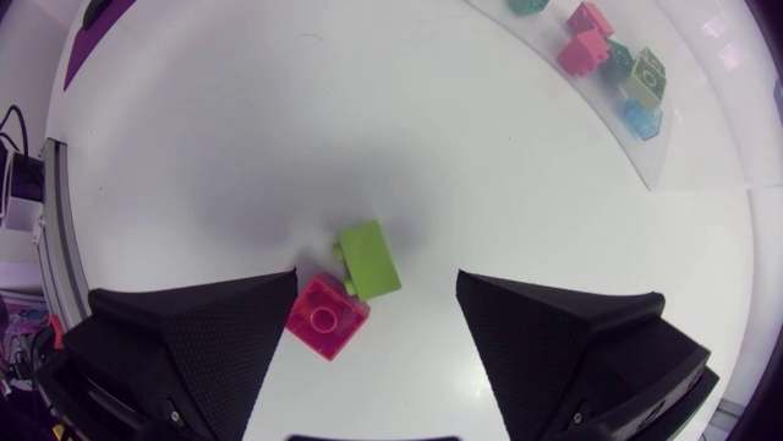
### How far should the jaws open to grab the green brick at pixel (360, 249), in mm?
19 mm wide.

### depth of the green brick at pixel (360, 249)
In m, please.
It's 0.117 m away.

